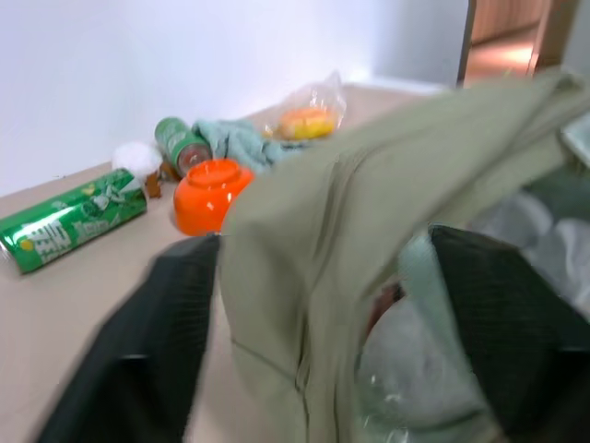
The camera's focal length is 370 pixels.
Guess how far point (547,296) is from the lens. (Unit: millimetres) Reply in plain English.
=> Looks like 66 mm.
Say which is nearer to the lens: point (23,427) or point (479,238). Reply in plain English.
=> Point (479,238) sits closer.
How far is point (238,167) from me, looking through this camera? (Unit: millimetres) Reply in plain English.
=> Point (238,167) sits about 412 mm away.
I need to know if point (5,370) is closer than 630 mm to the camera. Reply YES or NO.
=> YES
